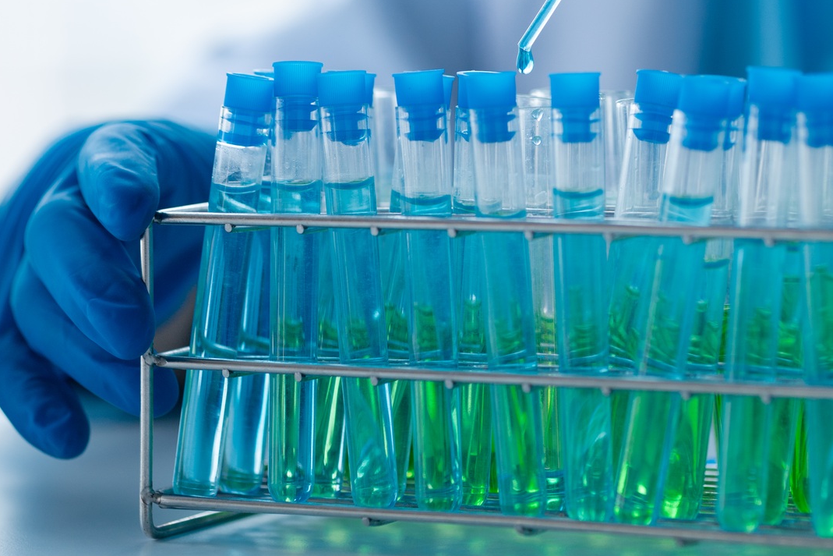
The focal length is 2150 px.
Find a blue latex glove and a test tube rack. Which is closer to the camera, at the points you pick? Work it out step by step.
Blue latex glove: at (88, 274), depth ≈ 52.4 cm
Test tube rack: at (607, 383), depth ≈ 46.2 cm
Comparison: 46.2 < 52.4
Closer to the camera: test tube rack
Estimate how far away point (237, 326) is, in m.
0.502
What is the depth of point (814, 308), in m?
0.459
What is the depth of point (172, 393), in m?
0.522
